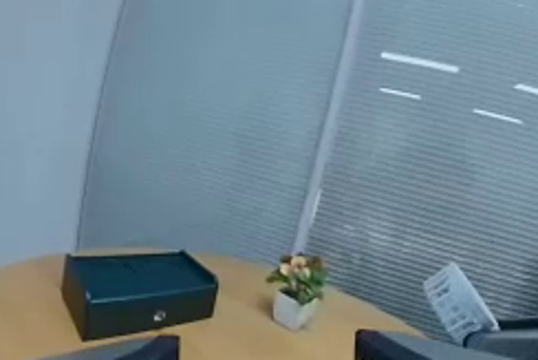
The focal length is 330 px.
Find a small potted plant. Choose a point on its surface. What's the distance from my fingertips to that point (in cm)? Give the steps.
Where the fingertips would meet: at (298, 317), depth ≈ 11.0 cm
Small potted plant: at (300, 274), depth ≈ 63.9 cm
Ahead = object depth - fingertip depth = 63.9 - 11.0 = 52.9 cm
Right of the fingertips ≈ 4.3 cm
Down from the fingertips ≈ 16.6 cm
Straight-line distance = √(ahead² + right² + down²) = √(52.9² + 4.3² + 16.6²) = 55.6 cm
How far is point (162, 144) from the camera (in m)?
1.40
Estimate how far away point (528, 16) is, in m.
0.96
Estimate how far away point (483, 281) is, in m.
1.00
